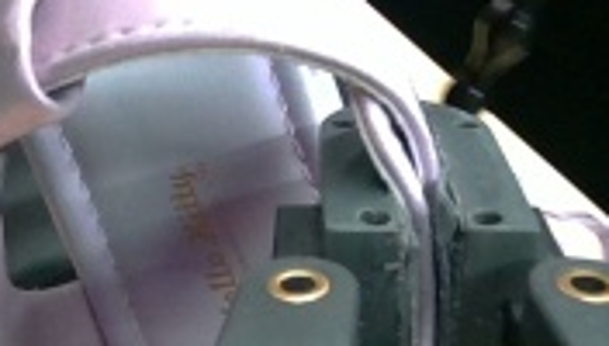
(1) So how far away from us is the spot at pixel 337,326 in this picture? In m, please. Round it. Number only.
Solution: 0.07
(2) depth of the spot at pixel 489,205
In m, please. Round it. Number only.
Solution: 0.08
(3) How far is the spot at pixel 337,326 to the spot at pixel 351,212? In m, please. Round it. Number only.
Solution: 0.02
